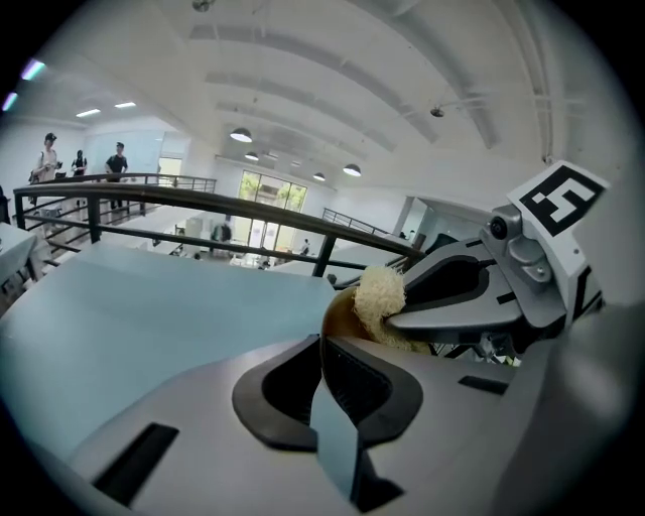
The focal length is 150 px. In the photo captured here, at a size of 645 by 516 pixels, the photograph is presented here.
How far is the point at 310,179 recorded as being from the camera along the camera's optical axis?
6.50 meters

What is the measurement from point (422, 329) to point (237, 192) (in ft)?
25.15

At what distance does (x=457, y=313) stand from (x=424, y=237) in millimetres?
3954

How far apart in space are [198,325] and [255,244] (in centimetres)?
736.1

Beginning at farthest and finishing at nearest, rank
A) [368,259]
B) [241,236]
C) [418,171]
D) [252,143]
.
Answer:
1. [241,236]
2. [252,143]
3. [418,171]
4. [368,259]

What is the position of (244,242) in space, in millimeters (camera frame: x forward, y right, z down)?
(6879, -3677, -787)

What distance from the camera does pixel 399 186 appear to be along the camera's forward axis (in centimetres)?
393.3

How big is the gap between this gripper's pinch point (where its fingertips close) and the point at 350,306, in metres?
0.03

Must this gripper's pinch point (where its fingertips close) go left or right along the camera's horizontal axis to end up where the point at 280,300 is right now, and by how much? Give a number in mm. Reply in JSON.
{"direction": "left", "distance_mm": 151}

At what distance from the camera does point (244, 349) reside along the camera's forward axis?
1.023 ft

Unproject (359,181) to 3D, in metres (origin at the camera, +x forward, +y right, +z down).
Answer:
(5.491, 1.515, -3.012)

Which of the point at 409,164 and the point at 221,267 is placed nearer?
the point at 221,267

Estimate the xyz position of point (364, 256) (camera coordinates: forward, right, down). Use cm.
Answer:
(287.3, 84.5, -4.1)

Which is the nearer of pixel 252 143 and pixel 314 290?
pixel 314 290

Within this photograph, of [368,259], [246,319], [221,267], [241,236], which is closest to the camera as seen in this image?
[246,319]

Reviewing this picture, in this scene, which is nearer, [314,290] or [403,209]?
[314,290]

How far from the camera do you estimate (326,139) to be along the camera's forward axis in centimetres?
441.0

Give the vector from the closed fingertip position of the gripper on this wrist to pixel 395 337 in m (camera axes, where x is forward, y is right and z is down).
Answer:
(0.002, 0.055, 0.012)

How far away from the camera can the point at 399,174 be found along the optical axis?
3903mm

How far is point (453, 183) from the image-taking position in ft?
8.44

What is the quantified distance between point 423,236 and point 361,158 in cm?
382.3

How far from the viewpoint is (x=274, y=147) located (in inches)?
210.60

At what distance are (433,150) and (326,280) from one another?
4.58 meters

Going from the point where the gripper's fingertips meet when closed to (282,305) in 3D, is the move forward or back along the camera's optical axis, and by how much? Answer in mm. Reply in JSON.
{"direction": "forward", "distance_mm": 393}

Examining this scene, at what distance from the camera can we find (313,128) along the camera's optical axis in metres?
3.99

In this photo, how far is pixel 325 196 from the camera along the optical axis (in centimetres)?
673.0

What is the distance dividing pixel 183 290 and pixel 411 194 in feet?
15.51
